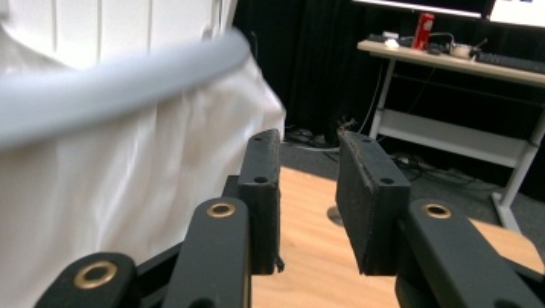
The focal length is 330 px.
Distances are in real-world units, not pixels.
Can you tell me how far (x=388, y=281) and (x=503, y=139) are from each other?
1627 millimetres

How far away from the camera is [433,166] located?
6.528ft

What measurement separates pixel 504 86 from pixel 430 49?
527 mm

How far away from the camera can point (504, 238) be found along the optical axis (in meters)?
0.447

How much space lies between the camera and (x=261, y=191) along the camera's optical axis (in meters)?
0.074

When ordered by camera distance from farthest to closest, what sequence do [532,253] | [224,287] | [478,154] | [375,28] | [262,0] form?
[375,28]
[478,154]
[262,0]
[532,253]
[224,287]

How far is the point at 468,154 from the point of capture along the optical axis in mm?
1678

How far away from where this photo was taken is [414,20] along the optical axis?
5.388 ft

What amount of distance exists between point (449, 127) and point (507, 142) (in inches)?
10.88

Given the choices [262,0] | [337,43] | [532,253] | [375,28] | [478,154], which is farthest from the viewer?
[337,43]

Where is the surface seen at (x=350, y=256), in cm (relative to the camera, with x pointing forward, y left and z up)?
(38.7, -9.2, -12.0)

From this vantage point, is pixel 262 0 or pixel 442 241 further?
pixel 262 0

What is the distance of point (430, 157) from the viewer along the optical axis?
198.2 centimetres

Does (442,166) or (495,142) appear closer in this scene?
(495,142)

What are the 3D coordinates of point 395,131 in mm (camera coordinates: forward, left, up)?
(1783, -670, 121)

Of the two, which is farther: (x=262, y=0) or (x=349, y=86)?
(x=349, y=86)

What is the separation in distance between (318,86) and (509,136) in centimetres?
109.0

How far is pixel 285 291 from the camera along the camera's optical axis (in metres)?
0.335

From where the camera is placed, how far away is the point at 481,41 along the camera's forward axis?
156.2 centimetres

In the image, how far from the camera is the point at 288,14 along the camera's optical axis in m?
1.806

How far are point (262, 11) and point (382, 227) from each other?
5.289 feet

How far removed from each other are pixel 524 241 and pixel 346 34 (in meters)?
1.682

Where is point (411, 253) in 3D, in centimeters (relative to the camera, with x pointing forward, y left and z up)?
(7.0, -3.0, -2.1)
